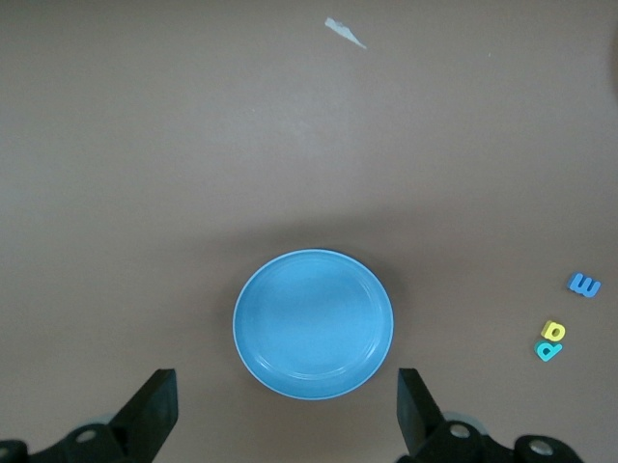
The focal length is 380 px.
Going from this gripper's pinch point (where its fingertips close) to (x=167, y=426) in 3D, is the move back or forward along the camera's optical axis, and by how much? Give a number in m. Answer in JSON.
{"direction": "back", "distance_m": 0.024}

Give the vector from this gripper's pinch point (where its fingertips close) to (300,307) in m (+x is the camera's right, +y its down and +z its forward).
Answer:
(-0.004, 0.028, 0.311)

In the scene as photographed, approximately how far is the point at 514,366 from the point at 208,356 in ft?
1.347

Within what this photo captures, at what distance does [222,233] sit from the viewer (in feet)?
1.519

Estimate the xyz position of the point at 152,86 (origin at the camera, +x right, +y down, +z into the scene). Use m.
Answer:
(-0.185, -0.174, 0.431)

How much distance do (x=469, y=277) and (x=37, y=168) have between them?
0.550 metres

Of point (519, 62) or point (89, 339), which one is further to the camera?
point (89, 339)

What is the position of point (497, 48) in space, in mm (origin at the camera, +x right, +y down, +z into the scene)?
(218, -220, 435)

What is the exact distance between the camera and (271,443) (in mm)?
512

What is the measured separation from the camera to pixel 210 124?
440mm

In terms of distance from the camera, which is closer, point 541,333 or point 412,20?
point 412,20

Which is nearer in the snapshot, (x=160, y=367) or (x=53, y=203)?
(x=53, y=203)

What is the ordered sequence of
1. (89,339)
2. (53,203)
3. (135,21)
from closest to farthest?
(135,21) → (53,203) → (89,339)

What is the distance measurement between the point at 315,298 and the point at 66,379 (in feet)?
1.136

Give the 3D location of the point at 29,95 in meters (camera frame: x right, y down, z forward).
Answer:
(-0.326, -0.162, 0.429)

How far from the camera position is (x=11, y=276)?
46.4 centimetres

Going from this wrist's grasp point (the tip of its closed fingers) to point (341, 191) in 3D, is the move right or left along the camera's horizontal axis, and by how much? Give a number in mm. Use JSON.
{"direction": "right", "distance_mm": 46}

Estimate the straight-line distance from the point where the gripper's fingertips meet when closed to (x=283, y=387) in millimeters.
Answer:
339

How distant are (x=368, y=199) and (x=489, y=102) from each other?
0.603 ft

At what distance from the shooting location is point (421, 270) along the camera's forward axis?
1.567 feet

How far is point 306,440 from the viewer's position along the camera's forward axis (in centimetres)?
51.3

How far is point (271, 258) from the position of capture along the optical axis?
470 millimetres

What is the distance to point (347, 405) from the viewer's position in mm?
506

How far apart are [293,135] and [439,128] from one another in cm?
17.7

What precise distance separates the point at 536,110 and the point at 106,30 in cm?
51.1

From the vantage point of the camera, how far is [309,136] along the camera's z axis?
1.464ft

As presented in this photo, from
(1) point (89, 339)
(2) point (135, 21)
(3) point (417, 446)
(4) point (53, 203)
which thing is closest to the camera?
(3) point (417, 446)
